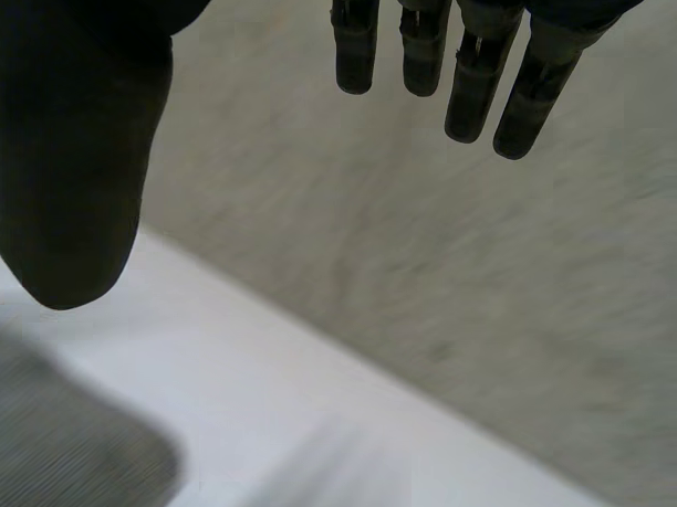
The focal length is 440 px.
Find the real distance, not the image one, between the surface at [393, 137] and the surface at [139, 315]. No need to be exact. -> approximately 42cm
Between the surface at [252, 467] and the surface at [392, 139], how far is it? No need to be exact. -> approximately 46cm
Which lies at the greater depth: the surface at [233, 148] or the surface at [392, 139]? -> the surface at [233, 148]
